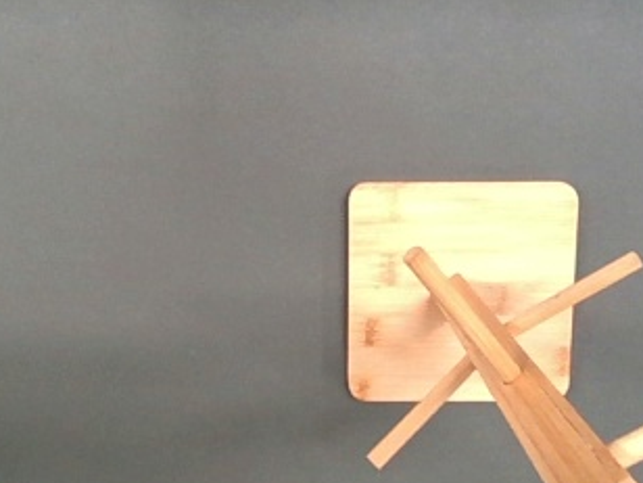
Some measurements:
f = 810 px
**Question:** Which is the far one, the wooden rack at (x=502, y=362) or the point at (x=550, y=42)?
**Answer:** The point at (x=550, y=42).

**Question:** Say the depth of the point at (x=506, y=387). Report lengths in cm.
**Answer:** 36.5 cm.

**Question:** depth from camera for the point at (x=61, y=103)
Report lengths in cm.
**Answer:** 57.3 cm.

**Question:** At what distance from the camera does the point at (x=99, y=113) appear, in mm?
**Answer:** 575 mm.

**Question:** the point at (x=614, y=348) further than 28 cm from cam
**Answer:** Yep.

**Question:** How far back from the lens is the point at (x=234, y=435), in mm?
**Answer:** 610 mm.

